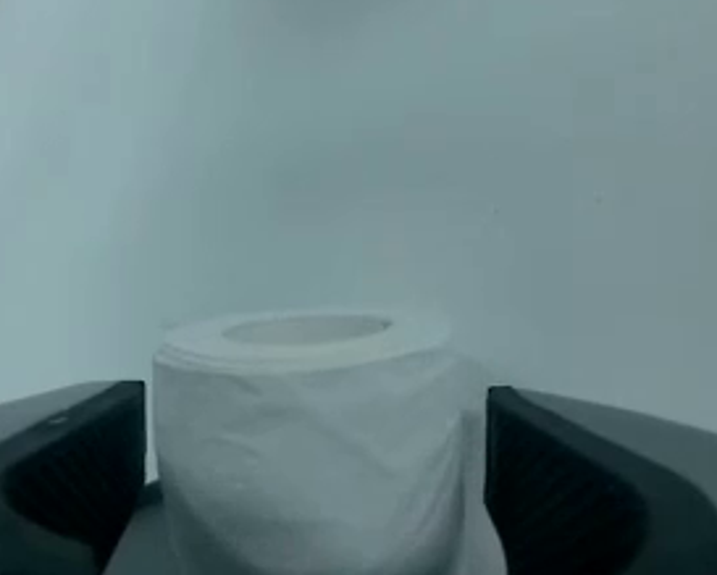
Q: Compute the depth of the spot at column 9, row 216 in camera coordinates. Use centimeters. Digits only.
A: 37.4
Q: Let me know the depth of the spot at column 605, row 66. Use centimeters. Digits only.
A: 9.2
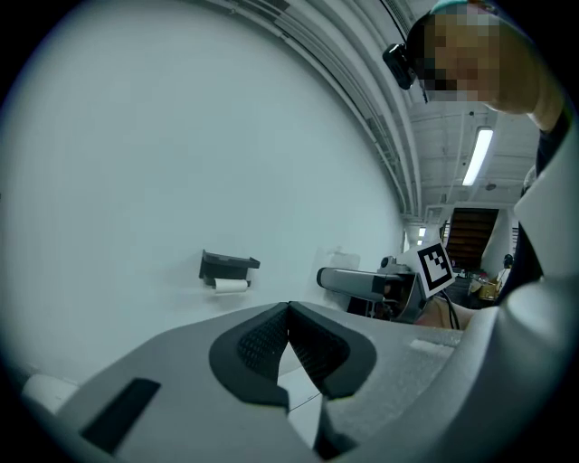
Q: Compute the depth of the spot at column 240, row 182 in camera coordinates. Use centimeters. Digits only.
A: 48.2
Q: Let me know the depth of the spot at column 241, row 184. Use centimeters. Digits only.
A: 48.5
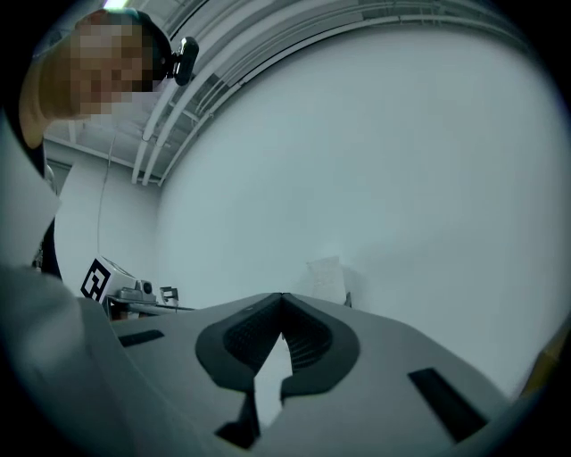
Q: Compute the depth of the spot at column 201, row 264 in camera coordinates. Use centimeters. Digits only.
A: 64.6
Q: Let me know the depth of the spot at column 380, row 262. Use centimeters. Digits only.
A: 26.2
